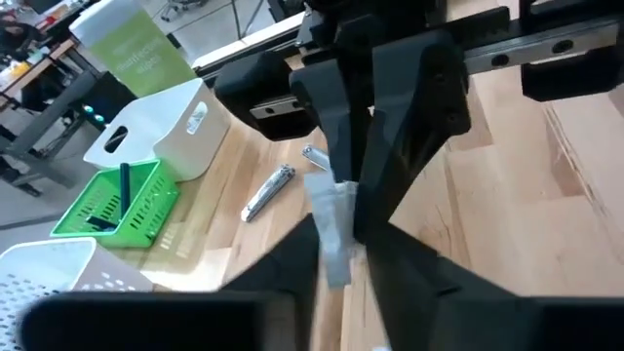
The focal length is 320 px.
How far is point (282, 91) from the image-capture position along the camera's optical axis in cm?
18.2

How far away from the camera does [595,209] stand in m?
0.210

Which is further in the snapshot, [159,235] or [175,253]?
[159,235]

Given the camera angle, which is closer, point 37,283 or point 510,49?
point 510,49

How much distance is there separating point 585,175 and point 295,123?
8.35 inches

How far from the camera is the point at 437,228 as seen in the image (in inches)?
9.87

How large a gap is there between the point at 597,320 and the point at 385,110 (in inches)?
3.91

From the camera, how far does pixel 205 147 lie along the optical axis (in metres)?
0.450

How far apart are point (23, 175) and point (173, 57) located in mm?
3901

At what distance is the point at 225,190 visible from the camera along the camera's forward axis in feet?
1.336

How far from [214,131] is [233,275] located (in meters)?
0.237

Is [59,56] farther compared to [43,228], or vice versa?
[59,56]

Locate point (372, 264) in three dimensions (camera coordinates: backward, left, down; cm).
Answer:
(-9.5, -1.8, 2.6)

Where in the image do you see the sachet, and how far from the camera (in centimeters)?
(334, 229), 9.9 centimeters

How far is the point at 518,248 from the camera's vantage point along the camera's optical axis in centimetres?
21.6

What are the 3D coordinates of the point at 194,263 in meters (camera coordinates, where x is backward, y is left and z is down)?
(-0.347, 0.132, 0.094)

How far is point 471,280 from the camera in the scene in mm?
63

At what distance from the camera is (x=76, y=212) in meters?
0.443
